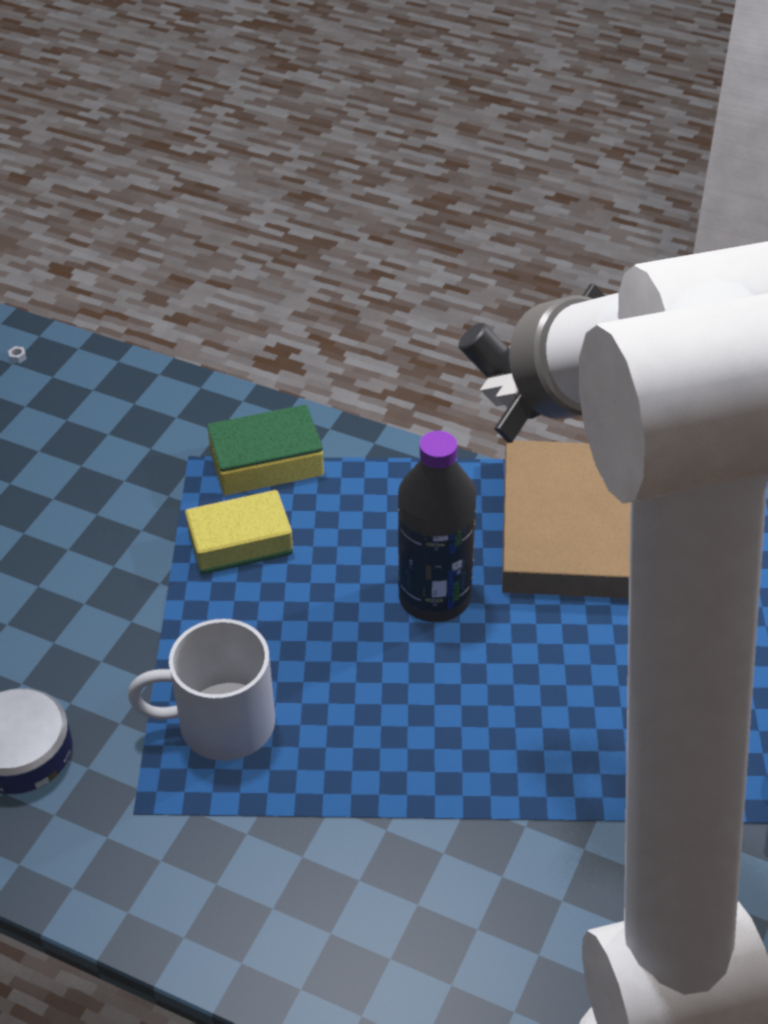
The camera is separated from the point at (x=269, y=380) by 269 cm.
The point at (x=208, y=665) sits 128 cm from the camera.
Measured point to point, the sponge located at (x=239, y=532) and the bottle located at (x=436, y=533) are 21 cm apart.
